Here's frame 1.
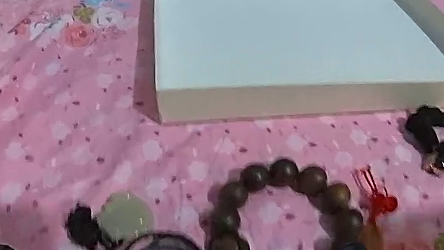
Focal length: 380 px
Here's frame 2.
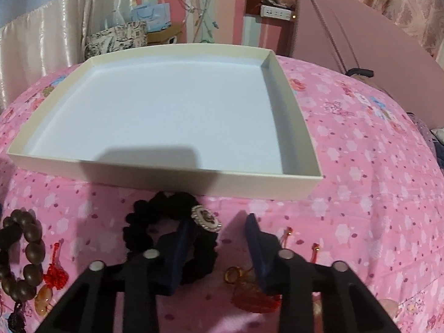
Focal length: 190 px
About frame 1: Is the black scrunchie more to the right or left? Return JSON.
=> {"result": "right"}
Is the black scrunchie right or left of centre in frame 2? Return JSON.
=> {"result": "left"}
